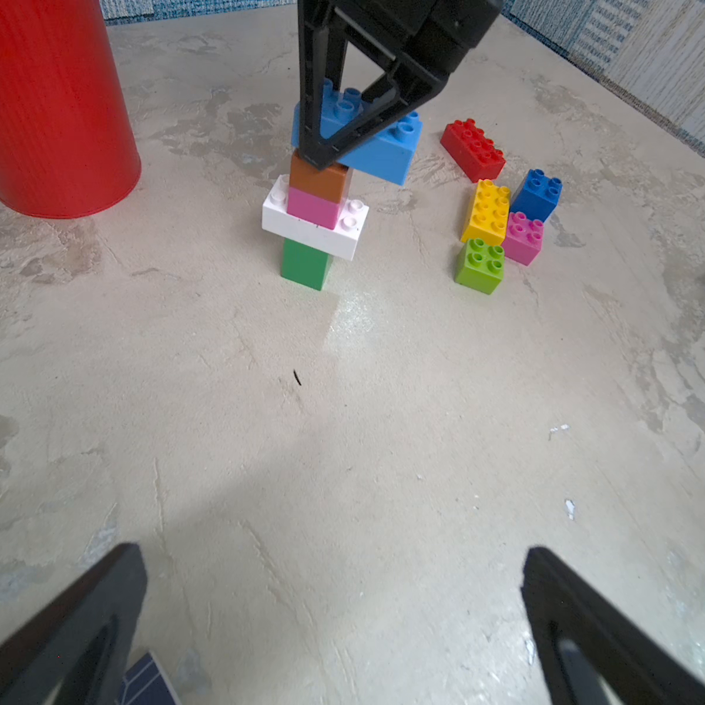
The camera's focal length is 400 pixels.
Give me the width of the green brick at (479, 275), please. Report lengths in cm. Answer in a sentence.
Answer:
Width-wise, the green brick at (479, 275) comes in at 3.7 cm.
